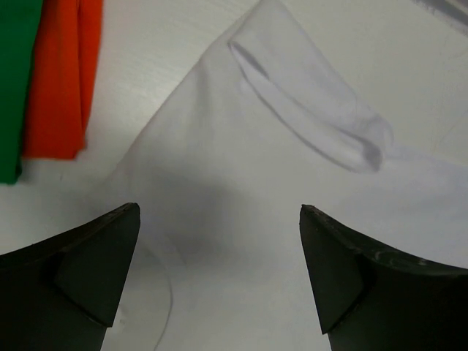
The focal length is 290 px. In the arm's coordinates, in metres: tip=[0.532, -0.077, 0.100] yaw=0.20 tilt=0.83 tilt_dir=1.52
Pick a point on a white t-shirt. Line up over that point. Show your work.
White t-shirt: pixel (262, 134)
Going straight down, the gripper lands at: (195, 190)
Offset right in the picture ≈ 0.054 m
Offset up in the picture ≈ 0.045 m
Picture right, in the arm's axes = (cos(yaw), sin(yaw)) = (cos(0.20), sin(0.20)) = (0.980, 0.199)
Picture up, in the arm's axes = (-sin(yaw), cos(yaw)) = (-0.199, 0.980)
Move = offset right × picture right + offset up × picture up = 0.054 × (0.980, 0.199) + 0.045 × (-0.199, 0.980) = (0.044, 0.055) m
Goal = tip + move = (0.532, -0.077) + (0.044, 0.055) = (0.576, -0.022) m
Distance to move = √(0.044² + 0.055²) = 0.070 m
Lined up already (within 0.02 m)? 0.070 ≥ 0.02, so no
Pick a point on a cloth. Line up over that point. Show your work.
Cloth: pixel (69, 34)
Going straight down, the gripper lands at: (195, 190)
Offset right in the picture ≈ -0.079 m
Offset up in the picture ≈ 0.102 m
Picture right, in the arm's axes = (cos(yaw), sin(yaw)) = (cos(0.20), sin(0.20)) = (0.980, 0.199)
Picture up, in the arm's axes = (-sin(yaw), cos(yaw)) = (-0.199, 0.980)
Move = offset right × picture right + offset up × picture up = -0.079 × (0.980, 0.199) + 0.102 × (-0.199, 0.980) = (-0.098, 0.084) m
Goal = tip + move = (0.532, -0.077) + (-0.098, 0.084) = (0.434, 0.007) m
Distance to move = √((-0.098)² + 0.084²) = 0.129 m
Lined up already (within 0.02 m)? 0.129 ≥ 0.02, so no
